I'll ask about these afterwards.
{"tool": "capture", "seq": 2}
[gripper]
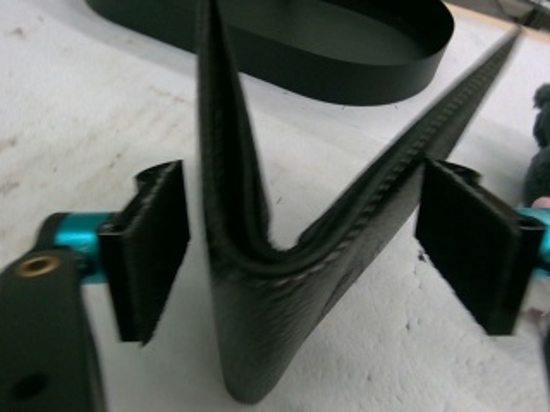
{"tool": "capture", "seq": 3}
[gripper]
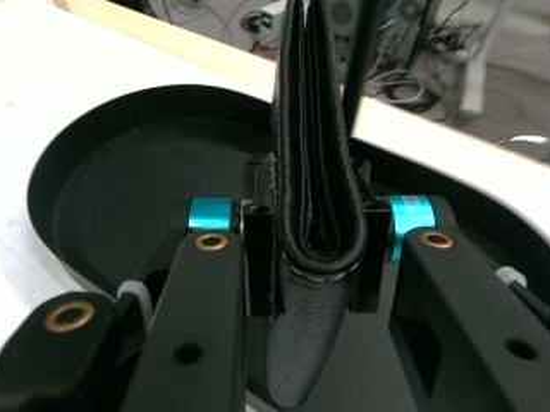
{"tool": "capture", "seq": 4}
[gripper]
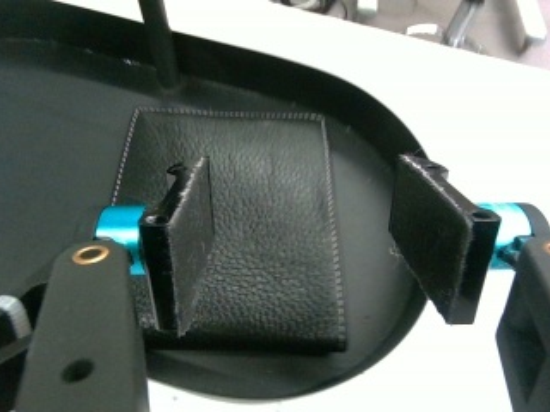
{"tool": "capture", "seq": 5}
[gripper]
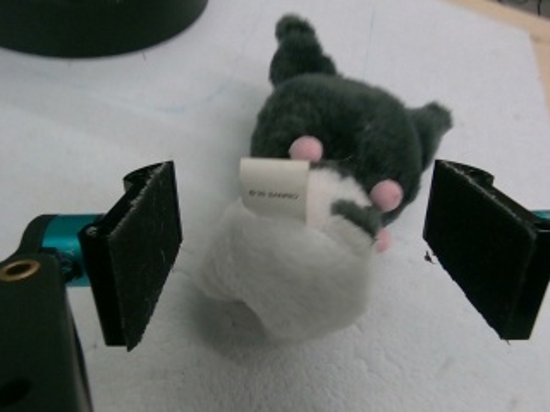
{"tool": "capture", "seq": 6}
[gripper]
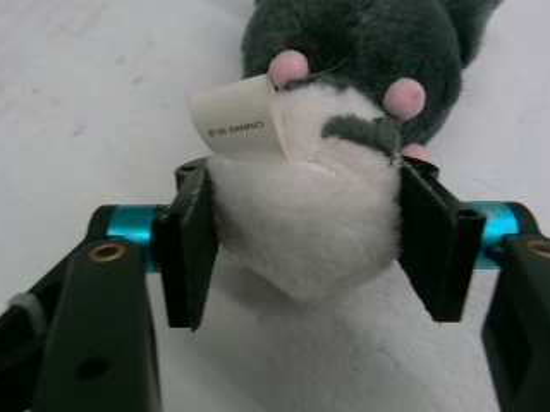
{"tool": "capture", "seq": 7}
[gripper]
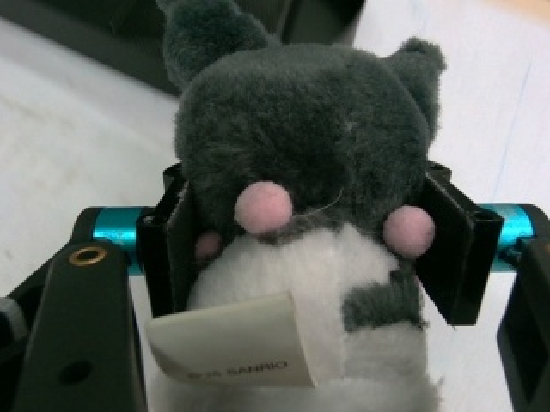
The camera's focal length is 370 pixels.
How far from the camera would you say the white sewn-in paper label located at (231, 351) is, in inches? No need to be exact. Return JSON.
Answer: {"estimate_in": 3}
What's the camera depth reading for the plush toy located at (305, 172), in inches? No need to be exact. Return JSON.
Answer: {"estimate_in": 3}
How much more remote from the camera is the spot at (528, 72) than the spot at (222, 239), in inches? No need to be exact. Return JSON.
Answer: {"estimate_in": 6}
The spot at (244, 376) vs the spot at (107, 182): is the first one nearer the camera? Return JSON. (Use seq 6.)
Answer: {"estimate": true}
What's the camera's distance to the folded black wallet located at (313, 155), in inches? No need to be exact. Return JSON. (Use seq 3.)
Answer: {"estimate_in": 4}
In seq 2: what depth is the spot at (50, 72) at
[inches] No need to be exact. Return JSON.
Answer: {"estimate_in": 9}
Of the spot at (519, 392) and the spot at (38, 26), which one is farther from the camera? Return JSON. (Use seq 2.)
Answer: {"estimate": "spot at (38, 26)"}
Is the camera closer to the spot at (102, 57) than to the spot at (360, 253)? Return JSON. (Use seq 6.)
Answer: {"estimate": false}
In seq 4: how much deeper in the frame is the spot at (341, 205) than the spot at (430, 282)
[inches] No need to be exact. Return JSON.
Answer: {"estimate_in": 3}
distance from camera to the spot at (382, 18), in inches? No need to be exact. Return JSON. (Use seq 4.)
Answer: {"estimate_in": 53}
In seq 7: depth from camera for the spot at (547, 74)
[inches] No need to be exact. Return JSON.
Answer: {"estimate_in": 10}
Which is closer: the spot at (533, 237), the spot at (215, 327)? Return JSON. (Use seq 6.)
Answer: {"estimate": "spot at (533, 237)"}
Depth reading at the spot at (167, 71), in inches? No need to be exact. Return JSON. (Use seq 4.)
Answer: {"estimate_in": 8}
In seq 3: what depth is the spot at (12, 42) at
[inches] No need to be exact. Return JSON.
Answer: {"estimate_in": 13}
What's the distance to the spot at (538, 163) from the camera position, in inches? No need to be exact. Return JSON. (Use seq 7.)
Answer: {"estimate_in": 8}
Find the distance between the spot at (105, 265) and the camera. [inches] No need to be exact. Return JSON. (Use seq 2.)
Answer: {"estimate_in": 3}
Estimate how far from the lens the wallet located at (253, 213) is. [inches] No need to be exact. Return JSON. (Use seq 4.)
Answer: {"estimate_in": 7}
